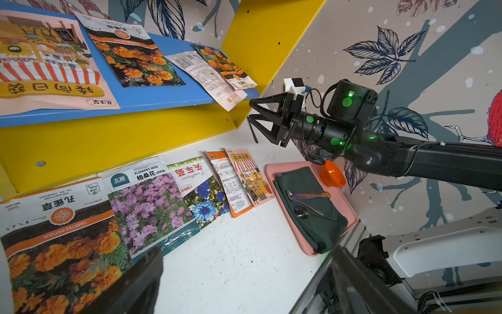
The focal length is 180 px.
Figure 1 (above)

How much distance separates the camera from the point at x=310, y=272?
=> 43.6 cm
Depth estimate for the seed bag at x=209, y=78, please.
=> 40.0 cm
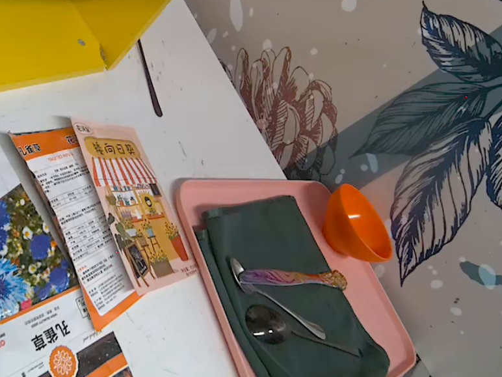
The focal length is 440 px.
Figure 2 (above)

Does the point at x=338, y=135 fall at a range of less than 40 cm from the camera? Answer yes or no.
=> no
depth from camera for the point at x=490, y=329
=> 73.2 cm
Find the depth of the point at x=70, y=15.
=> 48.6 cm
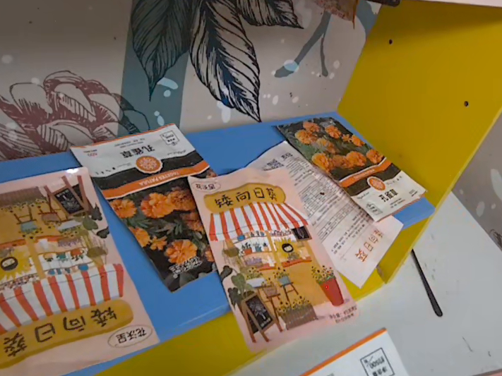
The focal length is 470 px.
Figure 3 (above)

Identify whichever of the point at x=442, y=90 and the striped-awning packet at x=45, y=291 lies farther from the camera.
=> the point at x=442, y=90
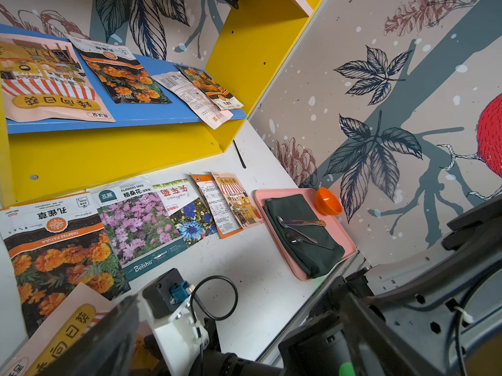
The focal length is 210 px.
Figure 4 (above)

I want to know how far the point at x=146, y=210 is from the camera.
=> 38.8 cm
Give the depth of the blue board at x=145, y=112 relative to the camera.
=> 34.8 cm
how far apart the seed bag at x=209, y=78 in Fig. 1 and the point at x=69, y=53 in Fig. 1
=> 22.5 cm
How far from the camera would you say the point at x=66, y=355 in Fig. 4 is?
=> 6.1 cm
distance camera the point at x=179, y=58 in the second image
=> 67.0 cm
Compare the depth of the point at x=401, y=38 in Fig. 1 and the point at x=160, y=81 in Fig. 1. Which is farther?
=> the point at x=401, y=38 in Fig. 1
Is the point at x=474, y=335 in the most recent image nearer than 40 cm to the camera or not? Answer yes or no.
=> yes
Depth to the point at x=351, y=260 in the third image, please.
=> 46.5 cm
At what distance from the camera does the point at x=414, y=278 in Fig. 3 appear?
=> 69.0 cm
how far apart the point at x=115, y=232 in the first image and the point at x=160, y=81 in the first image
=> 24.2 cm
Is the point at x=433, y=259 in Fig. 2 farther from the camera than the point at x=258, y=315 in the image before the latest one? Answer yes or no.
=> yes
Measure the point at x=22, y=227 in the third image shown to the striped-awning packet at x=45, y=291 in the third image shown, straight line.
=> 6.1 cm
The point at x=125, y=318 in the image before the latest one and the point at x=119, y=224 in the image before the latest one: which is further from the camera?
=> the point at x=119, y=224 in the image before the latest one
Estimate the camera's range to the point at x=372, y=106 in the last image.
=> 73.1 cm
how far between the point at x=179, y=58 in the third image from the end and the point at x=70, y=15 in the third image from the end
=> 21.2 cm
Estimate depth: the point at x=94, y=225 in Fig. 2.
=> 38.7 cm
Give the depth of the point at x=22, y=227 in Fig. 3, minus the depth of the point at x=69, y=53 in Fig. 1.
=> 15.4 cm
